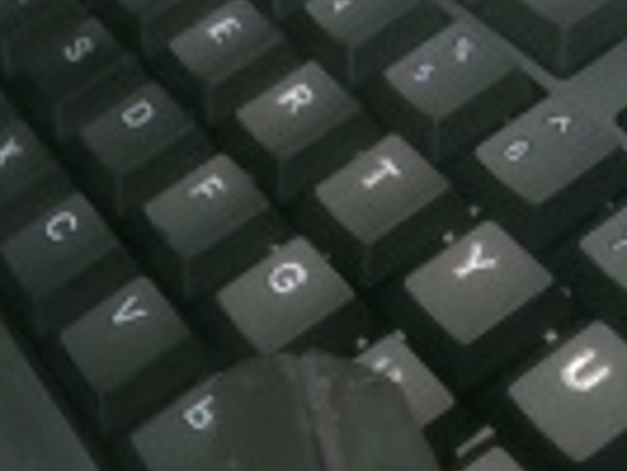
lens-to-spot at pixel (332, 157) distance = 144 millimetres
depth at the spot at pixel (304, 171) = 143 millimetres
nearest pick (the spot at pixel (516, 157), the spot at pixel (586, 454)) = the spot at pixel (586, 454)
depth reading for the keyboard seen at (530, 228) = 131 millimetres
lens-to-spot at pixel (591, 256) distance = 126 millimetres
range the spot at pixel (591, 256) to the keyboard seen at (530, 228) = 9 millimetres
